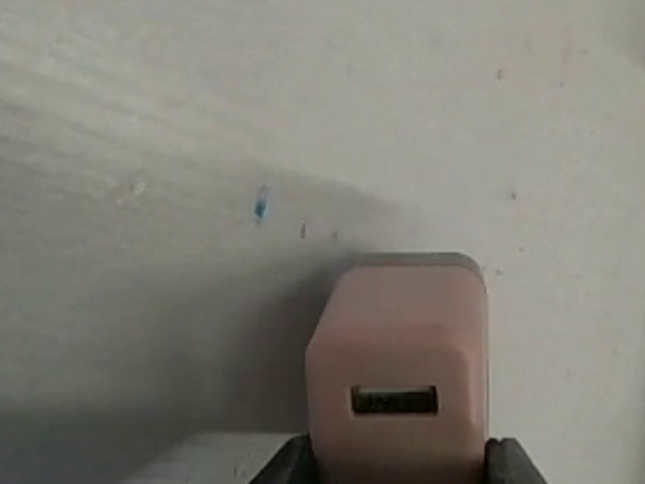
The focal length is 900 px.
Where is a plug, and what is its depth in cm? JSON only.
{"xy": [400, 397], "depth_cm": 13.0}
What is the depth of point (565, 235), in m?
0.223
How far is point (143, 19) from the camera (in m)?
0.132
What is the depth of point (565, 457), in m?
0.243
